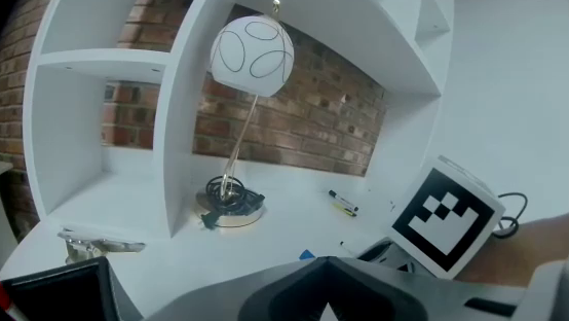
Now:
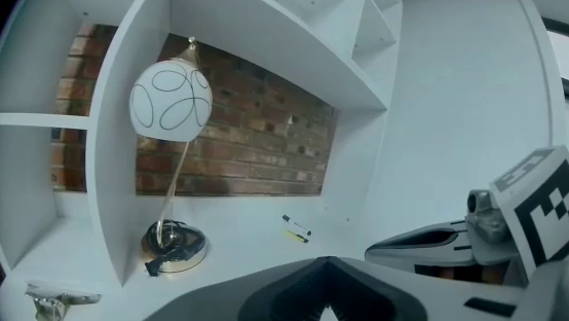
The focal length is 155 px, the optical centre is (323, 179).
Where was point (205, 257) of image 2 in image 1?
[261, 217]
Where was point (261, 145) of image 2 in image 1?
[315, 120]
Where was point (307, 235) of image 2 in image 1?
[355, 210]
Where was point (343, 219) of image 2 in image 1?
[386, 202]
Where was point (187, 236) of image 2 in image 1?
[246, 193]
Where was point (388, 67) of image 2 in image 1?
[443, 54]
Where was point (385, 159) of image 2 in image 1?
[436, 145]
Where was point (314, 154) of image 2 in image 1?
[362, 135]
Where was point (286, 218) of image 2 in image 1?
[332, 193]
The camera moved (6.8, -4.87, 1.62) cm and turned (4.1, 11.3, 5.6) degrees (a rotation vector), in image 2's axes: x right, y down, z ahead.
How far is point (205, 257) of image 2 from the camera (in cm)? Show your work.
In image 1: (261, 217)
Lens distortion: too large to triangulate
Depth by eye ≈ 27.0 cm
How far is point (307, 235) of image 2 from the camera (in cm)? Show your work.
In image 1: (355, 210)
Lens distortion: small
With the camera's turn undone = (355, 210) rotated by (-4.1, -11.3, -5.6) degrees = (328, 219)
Shift in x = 328 - 307 = 21 px
Pixels from centre = 328 - 323 = 5 px
Depth = (focal length · move right - pixels from centre · move ahead) / shift = (155 · 6.8 - 5 · 1.62) / 21 = (1054 - 8.1) / 21 = 1045.9 / 21 = 49.8 cm
